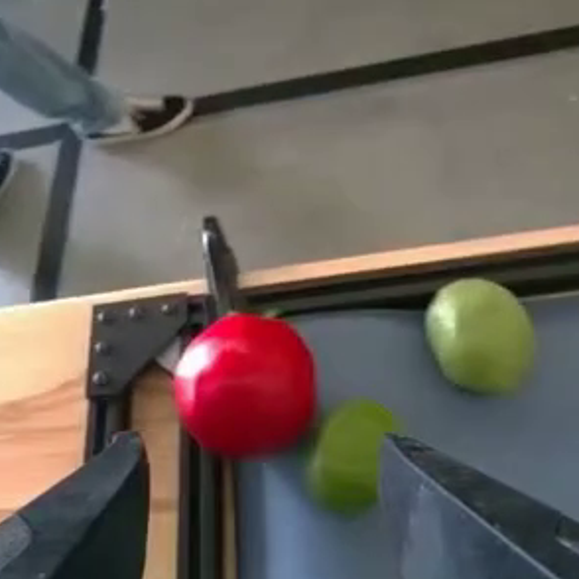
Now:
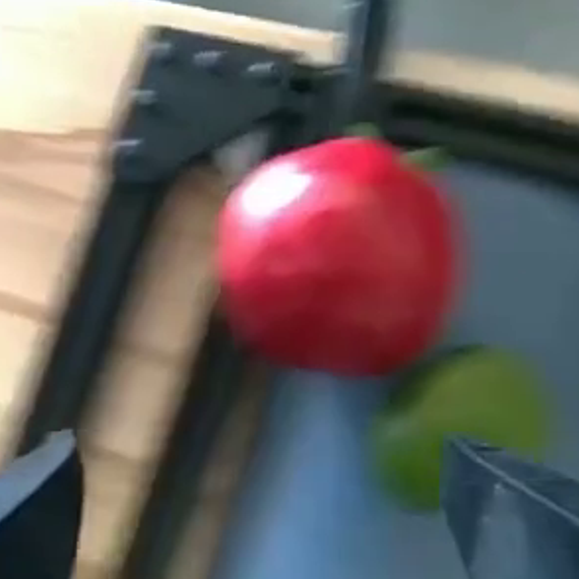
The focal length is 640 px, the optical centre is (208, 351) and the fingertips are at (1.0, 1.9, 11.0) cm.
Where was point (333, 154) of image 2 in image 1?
[221, 326]
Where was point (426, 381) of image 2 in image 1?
[322, 428]
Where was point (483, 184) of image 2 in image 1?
[311, 322]
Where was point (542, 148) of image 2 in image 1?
[334, 294]
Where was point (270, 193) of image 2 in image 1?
[193, 360]
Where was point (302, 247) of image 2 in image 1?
[221, 381]
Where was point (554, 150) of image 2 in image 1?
[341, 293]
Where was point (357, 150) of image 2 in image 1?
[233, 320]
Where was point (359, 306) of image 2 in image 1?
[264, 399]
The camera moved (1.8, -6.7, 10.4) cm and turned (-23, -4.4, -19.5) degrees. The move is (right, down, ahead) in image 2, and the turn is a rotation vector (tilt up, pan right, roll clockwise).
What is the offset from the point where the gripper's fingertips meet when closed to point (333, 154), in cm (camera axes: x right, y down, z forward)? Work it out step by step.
In image 1: (221, 326)
Lens distortion: small
With the camera's turn undone = (221, 326) rotated by (23, 4.4, 19.5) degrees = (329, 70)
Disparity in y = 70 - 154 = -84 px
Pixels from centre = 70 - 351 = -281 px
Depth = (focal length * move down - pixels from centre * move ahead) / disparity = (640 * (-6.7) - (-281) * 10.4) / (-84) = (-4288 - (-2922.4)) / (-84) = -1365.6 / (-84) = 16.3 cm
Right of the camera = (x - centre x) * depth / focal length = (333 - 208) * 16.3 / 640 = 3.2 cm
Down from the camera = (y - centre y) * depth / focal length = (154 - 351) * 16.3 / 640 = -5.0 cm
From the fingertips = (right, down, depth) - fingertips = (3.2, -5.0, 16.3) - (1.0, 1.9, 11.0) = (2.2, -6.9, 5.3) cm
Would the fingertips close on that exact spot? no
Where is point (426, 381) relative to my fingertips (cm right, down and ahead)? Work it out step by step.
In image 1: (322, 428)
Lens distortion: small
With the camera's turn undone = (322, 428) rotated by (23, 4.4, 19.5) degrees = (387, 215)
Disparity in y = 215 - 381 = -166 px
Pixels from centre = 215 - 351 = -136 px
Depth = (focal length * move down - pixels from centre * move ahead) / disparity = (640 * (-6.7) - (-136) * 10.4) / (-166) = (-4288 - (-1414.4)) / (-166) = -2873.6 / (-166) = 17.3 cm
Right of the camera = (x - centre x) * depth / focal length = (426 - 208) * 17.3 / 640 = 5.9 cm
Down from the camera = (y - centre y) * depth / focal length = (381 - 351) * 17.3 / 640 = 0.8 cm
From the fingertips = (right, down, depth) - fingertips = (5.9, 0.8, 17.3) - (1.0, 1.9, 11.0) = (4.9, -1.1, 6.3) cm
Would the fingertips close on that exact spot? no
